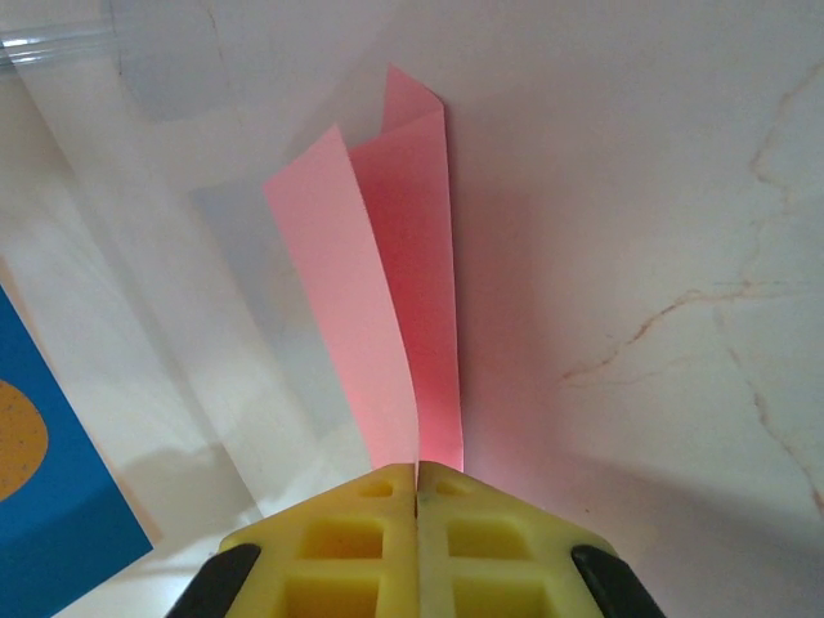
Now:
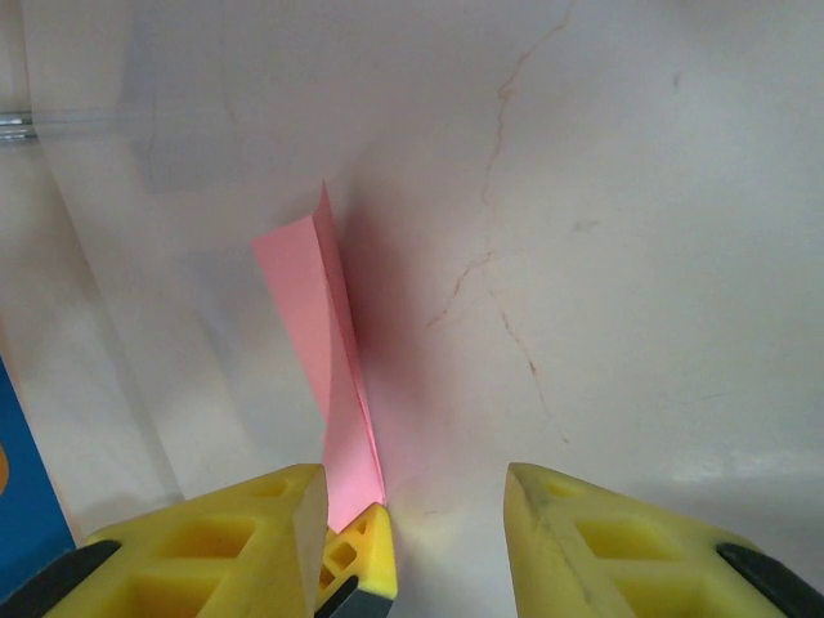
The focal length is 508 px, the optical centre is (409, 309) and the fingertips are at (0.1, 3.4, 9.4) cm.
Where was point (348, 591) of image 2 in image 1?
out of view
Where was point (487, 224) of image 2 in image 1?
[757, 228]
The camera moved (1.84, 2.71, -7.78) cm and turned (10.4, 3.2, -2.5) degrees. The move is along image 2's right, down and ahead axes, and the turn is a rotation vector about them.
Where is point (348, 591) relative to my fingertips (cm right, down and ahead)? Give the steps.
Same point in image 1: out of view, so can't triangulate
Depth ≈ 20.4 cm
Right of the camera ≈ -2.5 cm
Down from the camera ≈ 11.5 cm
From the fingertips = (right, down, depth) - fingertips = (-2.5, 11.5, 20.4) - (0.1, 3.4, 9.4) = (-2.6, 8.1, 11.0) cm
Would closing now pinch that exact spot? no
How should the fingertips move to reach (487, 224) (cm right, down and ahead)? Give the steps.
Same point in image 1: (757, 228)
Lens distortion: small
Without the rotation = (757, 228) rotated by (-10.4, -3.2, 2.5) degrees = (715, 336)
Parallax in x = 715 - 487 = 228 px
Pixels from centre = 715 - 409 = 306 px
Depth = (focal length · move right - pixels from centre · move ahead) / parallax = (508 · 1.84 - 306 · (-7.78)) / 228 = (934.72 - (-2380.68)) / 228 = 3315.4 / 228 = 14.5 cm
Right of the camera = (x - centre x) · depth / focal length = (487 - 409) · 14.5 / 508 = 2.2 cm
Down from the camera = (y - centre y) · depth / focal length = (224 - 309) · 14.5 / 508 = -2.4 cm
From the fingertips = (right, down, depth) - fingertips = (2.2, -2.4, 14.5) - (0.1, 3.4, 9.4) = (2.1, -5.8, 5.1) cm
Would closing now pinch that exact spot? no
